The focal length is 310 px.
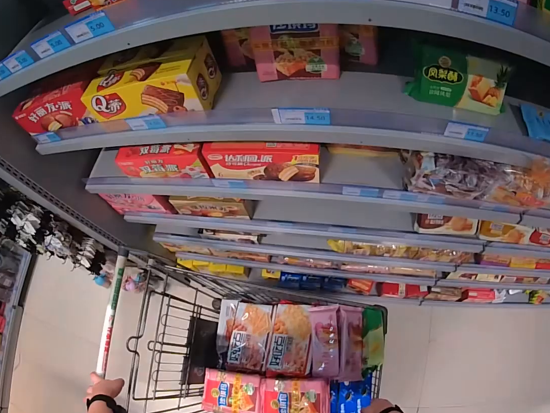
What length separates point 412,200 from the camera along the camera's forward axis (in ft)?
2.111

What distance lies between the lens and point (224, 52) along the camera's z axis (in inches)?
22.17

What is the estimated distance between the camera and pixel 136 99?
0.484m

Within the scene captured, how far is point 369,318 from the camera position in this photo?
84.3cm

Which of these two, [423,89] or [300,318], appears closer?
[423,89]

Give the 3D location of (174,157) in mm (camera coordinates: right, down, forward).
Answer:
(-226, -113, 674)

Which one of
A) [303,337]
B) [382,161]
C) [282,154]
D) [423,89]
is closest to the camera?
[423,89]

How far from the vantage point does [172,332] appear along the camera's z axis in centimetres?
82.3

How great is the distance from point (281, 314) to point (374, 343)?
12.04 inches

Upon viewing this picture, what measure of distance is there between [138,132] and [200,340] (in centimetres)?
69.5

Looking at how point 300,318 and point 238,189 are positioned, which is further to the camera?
point 300,318

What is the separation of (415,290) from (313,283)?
0.514 metres

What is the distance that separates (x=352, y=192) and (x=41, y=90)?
29.34 inches

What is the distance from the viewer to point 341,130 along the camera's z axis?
1.603 feet

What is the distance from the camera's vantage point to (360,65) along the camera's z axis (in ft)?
1.770

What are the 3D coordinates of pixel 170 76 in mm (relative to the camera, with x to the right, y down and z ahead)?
(-159, -210, 445)

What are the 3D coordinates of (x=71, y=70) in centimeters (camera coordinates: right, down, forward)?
(-39.9, -29.1, 48.8)

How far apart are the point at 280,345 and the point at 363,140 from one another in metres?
0.650

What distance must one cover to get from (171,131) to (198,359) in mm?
737

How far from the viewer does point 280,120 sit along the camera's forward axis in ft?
1.612

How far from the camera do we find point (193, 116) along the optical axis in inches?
20.42

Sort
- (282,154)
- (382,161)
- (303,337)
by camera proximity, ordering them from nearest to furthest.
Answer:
(282,154) < (382,161) < (303,337)
